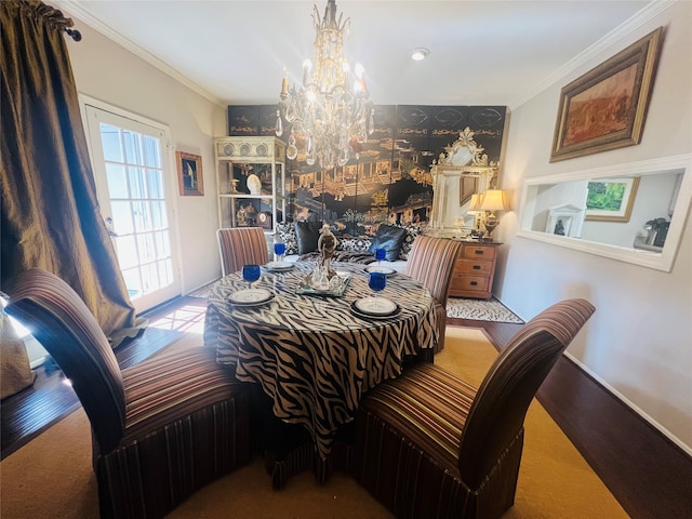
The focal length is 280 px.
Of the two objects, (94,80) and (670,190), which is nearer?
(670,190)

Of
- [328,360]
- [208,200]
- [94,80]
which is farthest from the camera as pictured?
[208,200]

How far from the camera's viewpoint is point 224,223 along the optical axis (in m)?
4.29

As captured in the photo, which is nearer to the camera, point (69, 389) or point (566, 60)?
point (69, 389)

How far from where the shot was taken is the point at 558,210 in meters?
2.96

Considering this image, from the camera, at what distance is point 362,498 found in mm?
1252

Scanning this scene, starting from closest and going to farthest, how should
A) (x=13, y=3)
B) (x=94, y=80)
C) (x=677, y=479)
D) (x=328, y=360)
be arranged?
(x=328, y=360)
(x=677, y=479)
(x=13, y=3)
(x=94, y=80)

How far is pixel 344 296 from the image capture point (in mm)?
1550

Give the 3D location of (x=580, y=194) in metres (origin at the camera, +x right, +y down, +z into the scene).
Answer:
(2.23, -0.62, 2.70)

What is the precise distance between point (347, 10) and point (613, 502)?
3.14 m

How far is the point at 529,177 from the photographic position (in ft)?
10.7

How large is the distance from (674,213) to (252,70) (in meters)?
3.62

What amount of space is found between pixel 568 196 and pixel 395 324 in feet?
8.95

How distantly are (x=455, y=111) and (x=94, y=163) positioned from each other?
160 inches

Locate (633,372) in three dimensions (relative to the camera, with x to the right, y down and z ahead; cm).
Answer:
(188, 74, 186)

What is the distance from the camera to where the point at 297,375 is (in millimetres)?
1178

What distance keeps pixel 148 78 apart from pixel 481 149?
399 cm

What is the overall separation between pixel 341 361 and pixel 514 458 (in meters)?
0.78

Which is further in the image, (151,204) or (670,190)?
(151,204)

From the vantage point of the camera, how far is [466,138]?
3.92m

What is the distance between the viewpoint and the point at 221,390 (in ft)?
4.08

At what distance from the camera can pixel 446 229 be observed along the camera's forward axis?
4.11m

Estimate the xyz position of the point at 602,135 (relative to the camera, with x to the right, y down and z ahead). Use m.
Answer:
(2.00, -0.97, 2.22)
